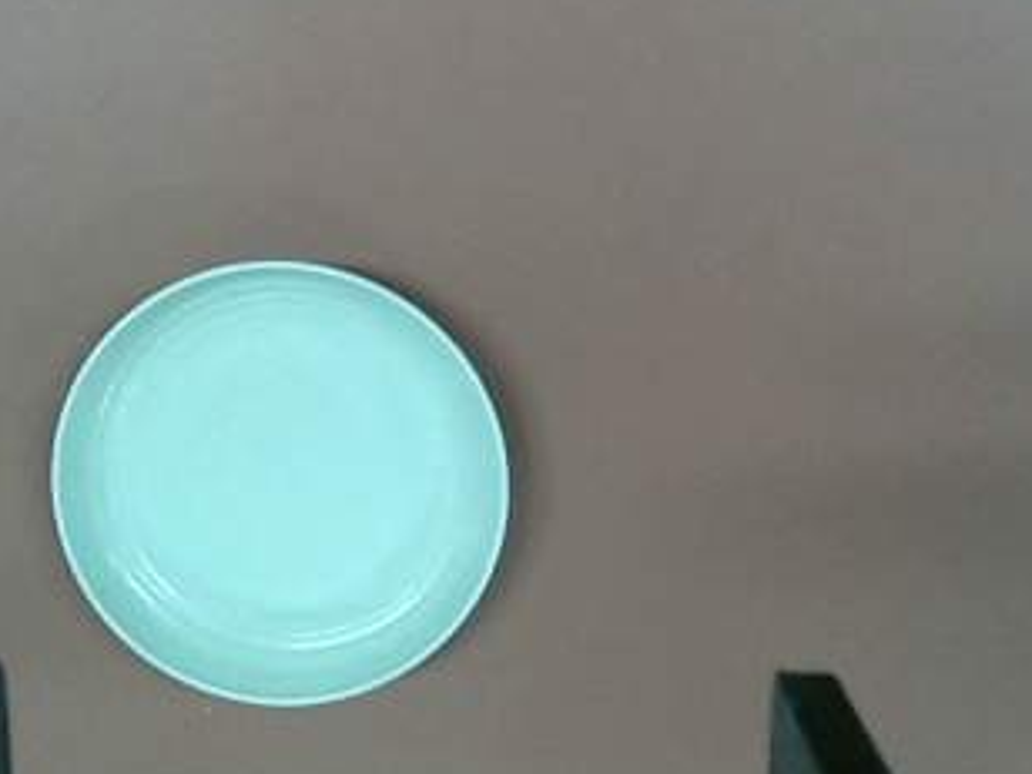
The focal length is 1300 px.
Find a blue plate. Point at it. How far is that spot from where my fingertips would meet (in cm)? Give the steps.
Where the fingertips would meet: pixel (402, 702), depth ≈ 16.4 cm
Blue plate: pixel (283, 457), depth ≈ 57.9 cm
Forward = object depth − fingertip depth = 57.9 − 16.4 = 41.5 cm
Right of the fingertips ≈ -8.0 cm
Down from the fingertips ≈ 4.2 cm
Straight-line distance = √(forward² + right² + down²) = √(41.5² + (-8.0)² + 4.2²) = 42.5 cm
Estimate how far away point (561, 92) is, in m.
0.563
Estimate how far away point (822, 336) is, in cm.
57.2
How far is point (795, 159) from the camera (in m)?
0.564
